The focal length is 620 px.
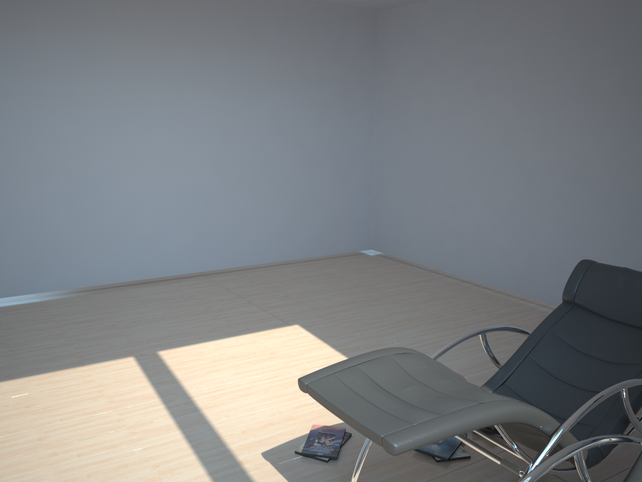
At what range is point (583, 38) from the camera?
526 centimetres

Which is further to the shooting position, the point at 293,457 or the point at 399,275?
the point at 399,275

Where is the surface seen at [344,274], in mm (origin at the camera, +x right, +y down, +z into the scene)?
(263, 373, 6891)

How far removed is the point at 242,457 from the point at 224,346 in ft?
5.20

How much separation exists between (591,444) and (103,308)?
4496 mm

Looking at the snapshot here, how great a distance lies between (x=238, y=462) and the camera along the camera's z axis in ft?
10.3

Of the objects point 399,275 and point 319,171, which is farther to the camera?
point 319,171

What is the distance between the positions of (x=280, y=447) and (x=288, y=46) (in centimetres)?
481

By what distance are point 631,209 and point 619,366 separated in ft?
8.22

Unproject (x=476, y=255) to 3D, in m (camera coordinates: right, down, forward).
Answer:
(1.61, 0.15, 6.51)

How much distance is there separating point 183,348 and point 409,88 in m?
4.08

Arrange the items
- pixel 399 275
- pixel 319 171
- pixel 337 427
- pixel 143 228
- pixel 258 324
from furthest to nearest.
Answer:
1. pixel 319 171
2. pixel 399 275
3. pixel 143 228
4. pixel 258 324
5. pixel 337 427

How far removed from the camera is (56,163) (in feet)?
18.9

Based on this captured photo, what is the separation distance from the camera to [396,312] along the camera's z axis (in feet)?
18.4

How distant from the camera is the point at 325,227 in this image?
7.56 meters

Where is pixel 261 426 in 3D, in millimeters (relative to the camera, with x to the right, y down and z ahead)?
(-335, 1051, 3519)

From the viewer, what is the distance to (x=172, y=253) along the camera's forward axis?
258 inches

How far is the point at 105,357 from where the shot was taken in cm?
446

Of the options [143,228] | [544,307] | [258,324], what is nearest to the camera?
[258,324]

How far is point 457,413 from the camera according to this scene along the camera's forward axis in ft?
7.19

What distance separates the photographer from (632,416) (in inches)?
104

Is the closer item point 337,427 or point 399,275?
point 337,427

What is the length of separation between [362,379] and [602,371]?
128cm
